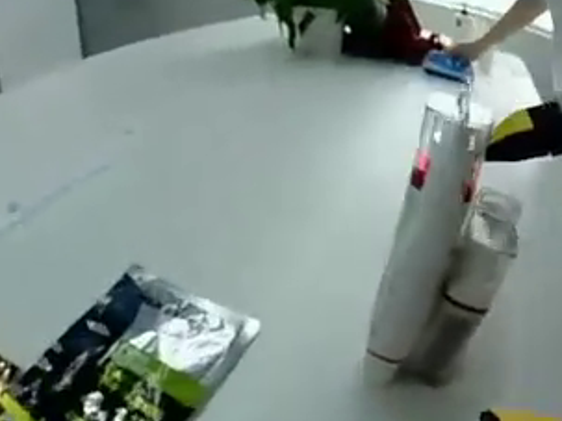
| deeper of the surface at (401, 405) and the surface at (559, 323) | The surface at (559, 323) |
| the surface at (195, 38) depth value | 1.139 metres |
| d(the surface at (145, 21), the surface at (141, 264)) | 3.138 metres |
